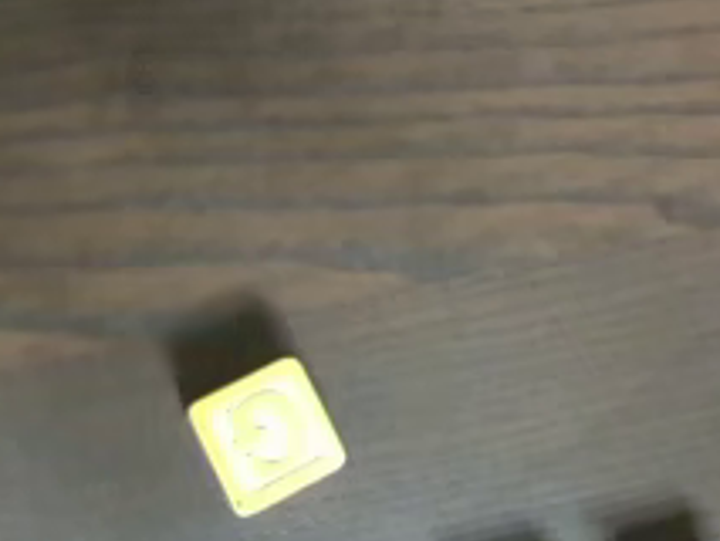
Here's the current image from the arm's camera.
Seen from the camera, the point at (275,248) lies at a depth of 310 mm.
The distance from the camera to the point at (427,207) is 320 mm.
The point at (491,454) and the point at (613,136) sit about 103 mm from each other.
Looking through the camera, the point at (491,454) is about 312 mm away.
The depth of the point at (613,136) is 334 mm.
Taking depth into account, the point at (427,207) and the point at (275,248) are 46 mm apart.
Relative to the camera, the point at (488,478) sits at a depth of 311 mm.
